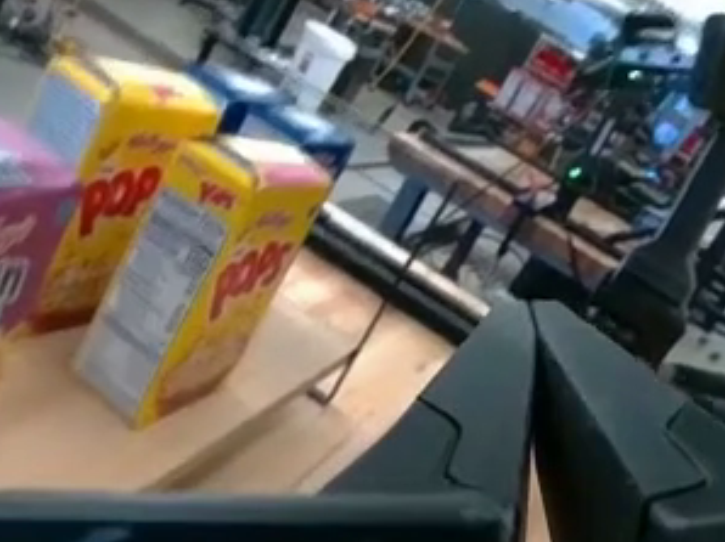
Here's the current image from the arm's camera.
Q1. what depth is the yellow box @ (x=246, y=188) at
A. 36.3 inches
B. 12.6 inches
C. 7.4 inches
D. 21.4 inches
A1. B.

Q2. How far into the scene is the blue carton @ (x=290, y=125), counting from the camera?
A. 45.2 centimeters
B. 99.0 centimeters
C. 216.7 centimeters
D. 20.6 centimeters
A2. A.

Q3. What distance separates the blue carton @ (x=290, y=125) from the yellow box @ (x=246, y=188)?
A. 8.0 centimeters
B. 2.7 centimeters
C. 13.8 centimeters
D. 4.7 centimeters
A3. C.

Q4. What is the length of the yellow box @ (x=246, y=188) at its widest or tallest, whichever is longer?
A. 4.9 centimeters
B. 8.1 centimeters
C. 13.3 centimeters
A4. C.

